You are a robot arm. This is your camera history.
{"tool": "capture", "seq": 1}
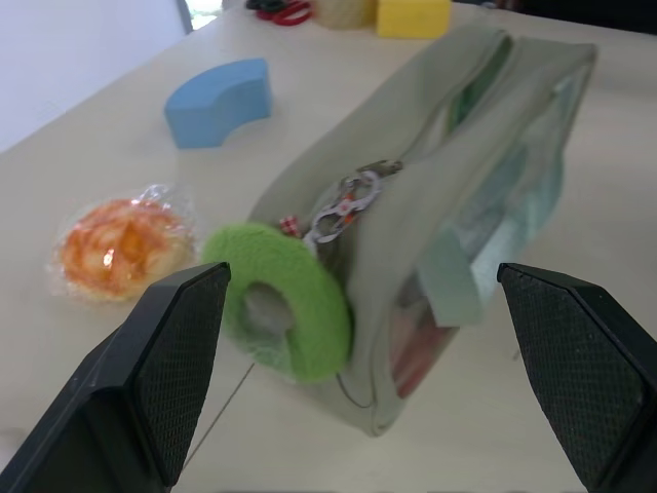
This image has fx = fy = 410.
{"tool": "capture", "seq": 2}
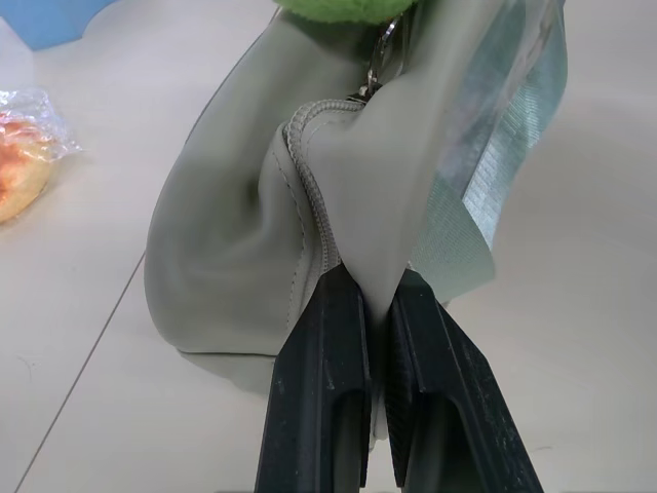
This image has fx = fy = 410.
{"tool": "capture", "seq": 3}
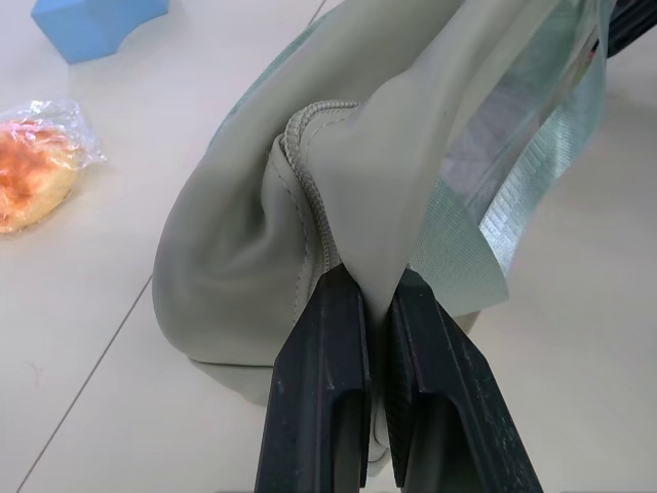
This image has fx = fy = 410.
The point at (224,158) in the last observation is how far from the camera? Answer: 3.6 inches, roughly.
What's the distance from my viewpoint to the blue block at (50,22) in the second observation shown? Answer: It's 13.9 inches away.
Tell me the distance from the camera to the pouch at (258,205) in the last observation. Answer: Around 3.8 inches.
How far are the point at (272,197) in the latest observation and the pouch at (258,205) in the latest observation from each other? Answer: Roughly 0.3 inches in a straight line.
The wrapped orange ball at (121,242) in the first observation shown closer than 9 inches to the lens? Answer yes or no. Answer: No.
